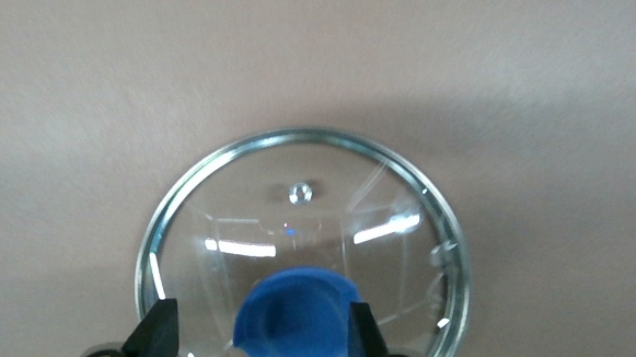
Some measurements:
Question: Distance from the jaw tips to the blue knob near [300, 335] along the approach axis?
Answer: approximately 0.8 centimetres

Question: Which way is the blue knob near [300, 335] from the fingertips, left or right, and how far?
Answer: right 1.5 centimetres

